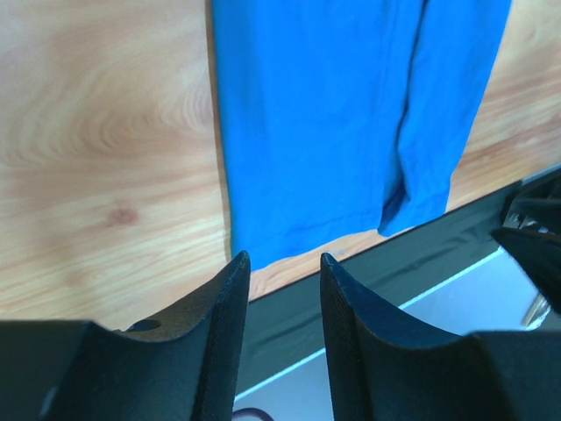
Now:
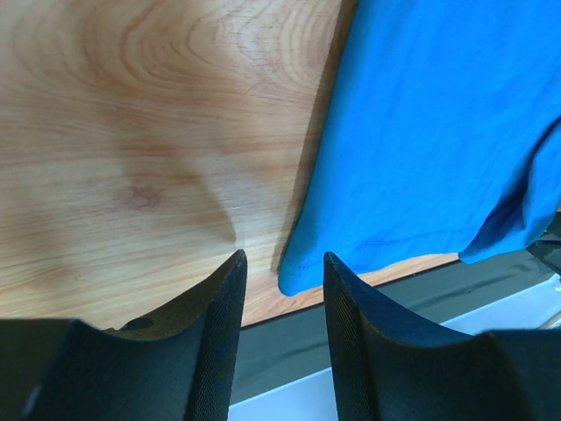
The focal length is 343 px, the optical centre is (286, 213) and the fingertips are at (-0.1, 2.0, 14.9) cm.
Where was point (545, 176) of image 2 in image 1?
[413, 159]
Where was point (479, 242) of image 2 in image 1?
[386, 218]
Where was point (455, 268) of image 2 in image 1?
[392, 246]
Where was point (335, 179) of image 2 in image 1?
[243, 185]
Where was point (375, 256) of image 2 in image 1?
[302, 238]
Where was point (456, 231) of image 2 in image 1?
[364, 212]
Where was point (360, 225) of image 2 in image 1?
[279, 216]
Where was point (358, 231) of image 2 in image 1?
[279, 220]
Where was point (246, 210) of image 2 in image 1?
[196, 216]
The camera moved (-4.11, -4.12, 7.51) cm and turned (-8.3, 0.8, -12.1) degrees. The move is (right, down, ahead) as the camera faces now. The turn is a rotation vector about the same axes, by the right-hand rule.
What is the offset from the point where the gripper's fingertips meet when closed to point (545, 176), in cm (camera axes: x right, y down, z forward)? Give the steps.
Same point in image 1: (413, 159)
Lens distortion: small
Corrected for the turn = (413, 159) rotated by (8.3, -0.8, 12.1) degrees = (425, 136)
Disparity in x = 425 - 545 = -120 px
Pixels from centre = 425 - 286 = 139 px
Depth = (focal length * move right - pixels from centre * move ahead) / disparity = (343 * (-4.11) - 139 * 7.51) / (-120) = (-1409.73 - 1043.89) / (-120) = -2453.62 / (-120) = 20.4 cm
Right of the camera: about 15.6 cm
Down from the camera: about -2.2 cm
From the fingertips = (right, down, depth) - fingertips = (15.6, -2.2, 20.4) - (-0.1, 2.0, 14.9) = (15.7, -4.2, 5.5) cm
Between the fingers? no
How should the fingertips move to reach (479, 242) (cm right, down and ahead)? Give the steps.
Same point in image 1: (386, 218)
Lens distortion: small
Corrected for the turn = (386, 218) rotated by (8.3, -0.8, 12.1) degrees = (383, 189)
Disparity in x = 383 - 479 = -96 px
Pixels from centre = 383 - 286 = 97 px
Depth = (focal length * move right - pixels from centre * move ahead) / disparity = (343 * (-4.11) - 97 * 7.51) / (-96) = (-1409.73 - 728.47) / (-96) = -2138.2 / (-96) = 22.3 cm
Right of the camera: about 12.7 cm
Down from the camera: about 1.9 cm
From the fingertips = (right, down, depth) - fingertips = (12.7, 1.9, 22.3) - (-0.1, 2.0, 14.9) = (12.8, -0.1, 7.4) cm
Between the fingers? no
